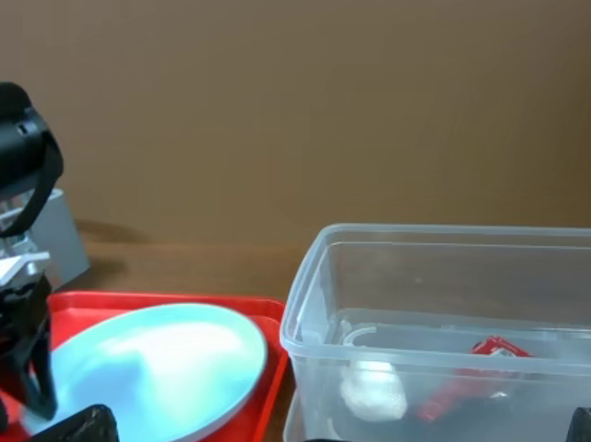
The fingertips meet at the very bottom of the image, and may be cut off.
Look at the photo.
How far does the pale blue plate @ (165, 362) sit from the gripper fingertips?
The distance separating the pale blue plate from the fingertips is 35 cm.
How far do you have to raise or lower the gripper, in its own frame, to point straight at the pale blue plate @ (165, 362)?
The up/down offset of the pale blue plate @ (165, 362) from the tool axis, in the end effector's frame, is 18 cm down.
